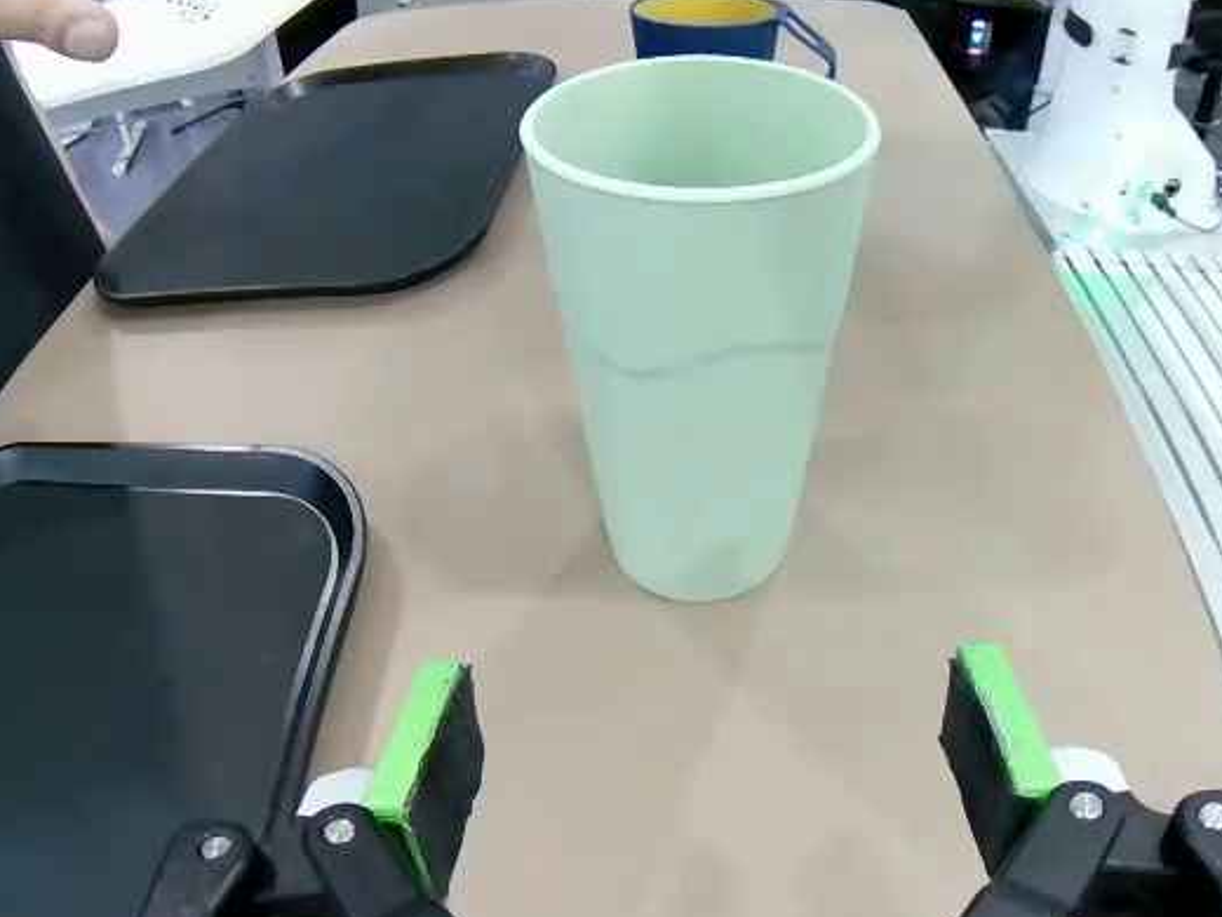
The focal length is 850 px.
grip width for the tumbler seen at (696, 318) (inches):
2.9
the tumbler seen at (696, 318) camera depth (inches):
7.7
